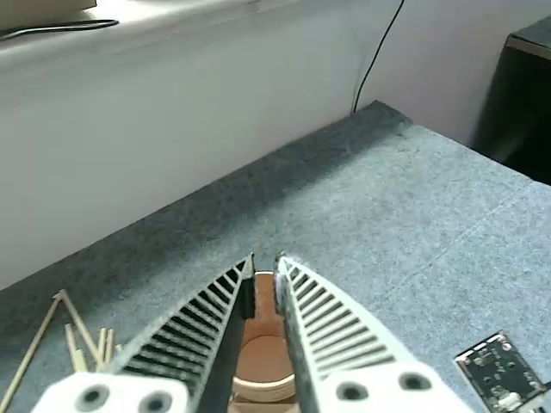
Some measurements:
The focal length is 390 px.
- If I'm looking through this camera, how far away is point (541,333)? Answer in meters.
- About 0.422 m
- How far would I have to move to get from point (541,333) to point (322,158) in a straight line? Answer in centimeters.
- About 37.7 cm
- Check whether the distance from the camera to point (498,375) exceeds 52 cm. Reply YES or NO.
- NO
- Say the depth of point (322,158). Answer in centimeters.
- About 64.6 cm
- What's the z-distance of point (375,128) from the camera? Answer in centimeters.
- About 70.6 cm
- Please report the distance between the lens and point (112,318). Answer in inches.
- About 17.4 in
